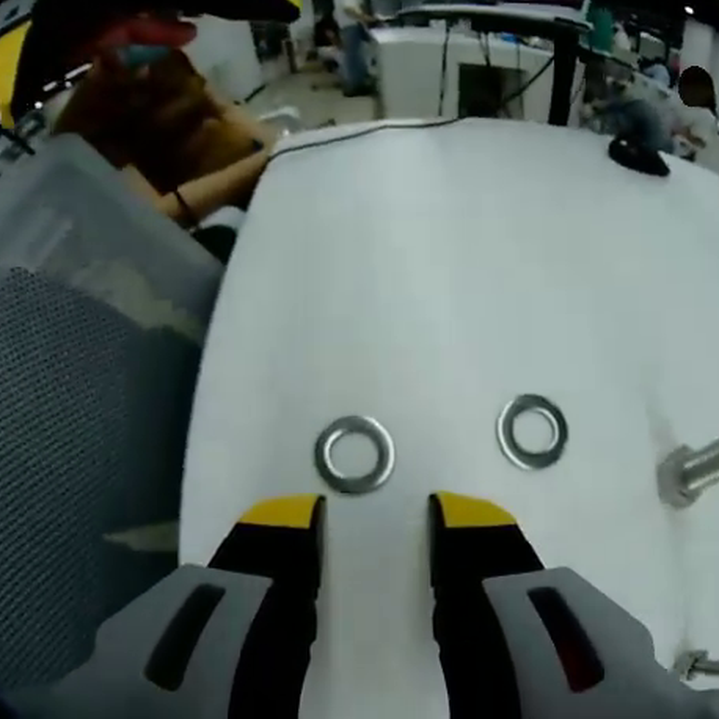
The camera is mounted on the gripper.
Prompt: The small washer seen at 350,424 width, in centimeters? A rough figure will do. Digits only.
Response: 3

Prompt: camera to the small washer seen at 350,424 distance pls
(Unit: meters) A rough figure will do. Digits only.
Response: 0.14

